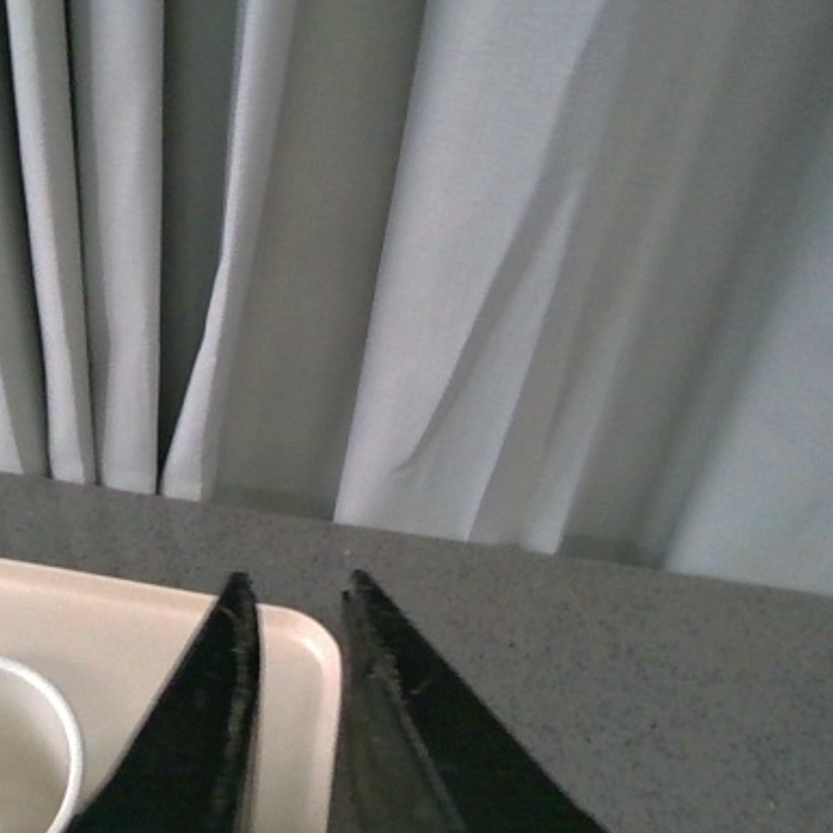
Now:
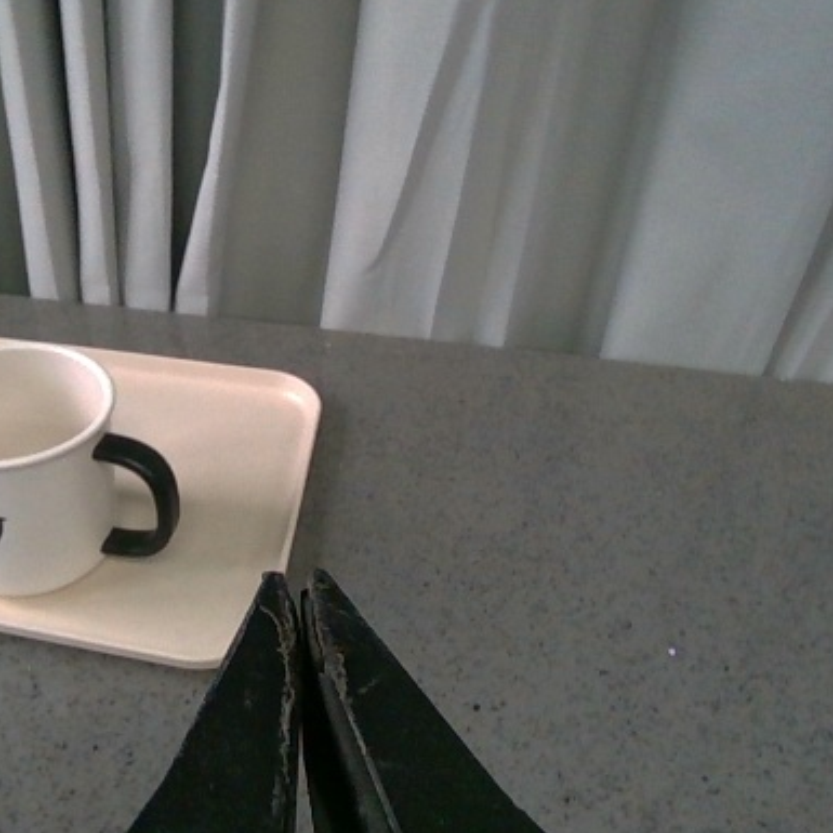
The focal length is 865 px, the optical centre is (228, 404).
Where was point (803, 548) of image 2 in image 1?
out of view
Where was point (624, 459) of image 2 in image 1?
[724, 740]
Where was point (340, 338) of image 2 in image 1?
[361, 541]
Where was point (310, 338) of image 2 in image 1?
[324, 540]
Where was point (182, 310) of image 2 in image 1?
[171, 494]
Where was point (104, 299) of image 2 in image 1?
[78, 477]
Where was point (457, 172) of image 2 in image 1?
[517, 373]
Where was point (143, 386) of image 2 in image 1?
[125, 623]
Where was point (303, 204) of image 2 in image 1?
[319, 383]
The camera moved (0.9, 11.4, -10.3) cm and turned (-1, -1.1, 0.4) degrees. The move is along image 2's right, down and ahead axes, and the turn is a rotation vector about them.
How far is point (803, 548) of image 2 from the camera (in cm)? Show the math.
In image 1: out of view, so can't triangulate
Depth ~ 43.3 cm
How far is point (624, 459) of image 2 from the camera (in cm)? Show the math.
In image 1: (724, 740)
Lens distortion: small
Without the rotation = (724, 740) rotated by (1, 1.1, -0.4) degrees = (745, 723)
Shift in y = 723 - 459 = 264 px
Pixels from centre = 723 - 404 = 319 px
Depth = (focal length * move down - pixels from centre * move ahead) / shift = (865 * 11.4 - 319 * (-10.3)) / 264 = (9861 - (-3285.7)) / 264 = 13146.7 / 264 = 49.8 cm
